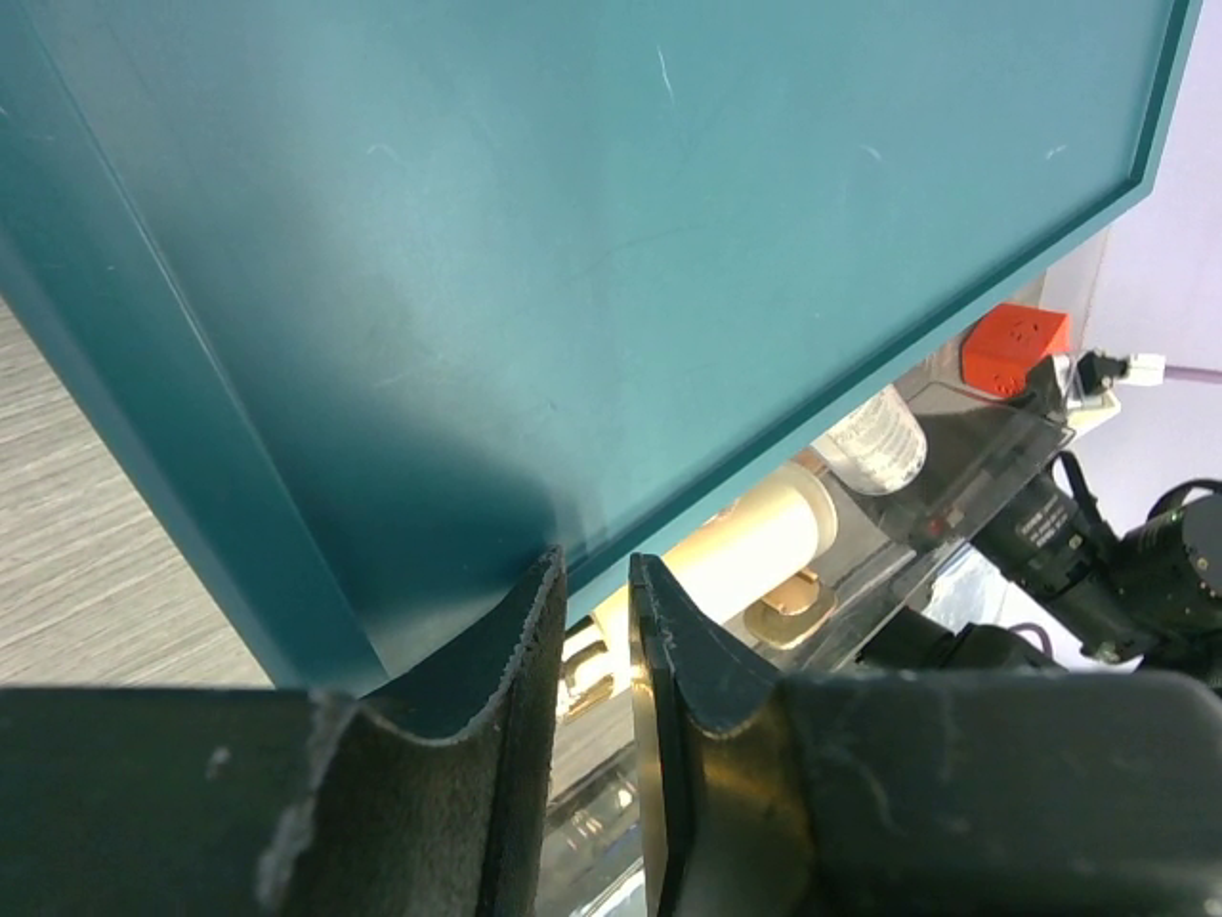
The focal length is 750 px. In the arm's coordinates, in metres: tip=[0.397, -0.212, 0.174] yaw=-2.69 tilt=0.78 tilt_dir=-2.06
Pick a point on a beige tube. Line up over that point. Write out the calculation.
Beige tube: pixel (753, 545)
Where the gripper would land: (578, 542)
Gap right in the picture ≈ 0.107 m
Gap up in the picture ≈ -0.063 m
Picture right, in the arm's axes = (cos(yaw), sin(yaw)) = (cos(-2.69), sin(-2.69)) = (-0.900, -0.436)
Picture up, in the arm's axes = (-sin(yaw), cos(yaw)) = (0.436, -0.900)
Move = gap right · picture right + gap up · picture up = 0.107 · (-0.900, -0.436) + (-0.063) · (0.436, -0.900) = (-0.124, 0.010) m
Target = tip + move = (0.397, -0.212) + (-0.124, 0.010) = (0.273, -0.202) m
Distance to move = √((-0.124)² + 0.010²) = 0.124 m
Lined up to begin with (within 0.02 m)? 0.124 ≥ 0.02, so no
